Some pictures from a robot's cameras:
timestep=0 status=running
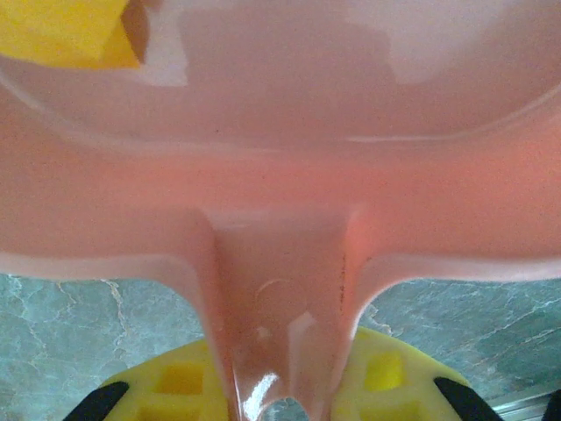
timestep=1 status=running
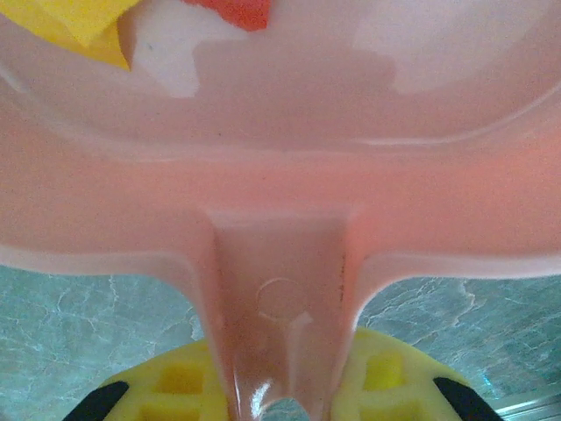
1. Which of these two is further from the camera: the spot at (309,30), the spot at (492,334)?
the spot at (492,334)
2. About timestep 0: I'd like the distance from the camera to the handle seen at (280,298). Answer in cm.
6.6 centimeters
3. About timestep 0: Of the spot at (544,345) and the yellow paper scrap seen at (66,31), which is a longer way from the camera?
the spot at (544,345)
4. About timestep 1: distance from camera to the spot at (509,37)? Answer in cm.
6.5 centimeters
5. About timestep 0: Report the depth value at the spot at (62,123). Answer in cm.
7.0 centimeters
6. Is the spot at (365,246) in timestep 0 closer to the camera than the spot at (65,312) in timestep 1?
yes
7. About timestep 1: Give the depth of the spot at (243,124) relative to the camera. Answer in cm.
7.1 centimeters
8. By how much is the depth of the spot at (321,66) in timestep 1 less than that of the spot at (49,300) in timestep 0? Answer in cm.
6.1 centimeters
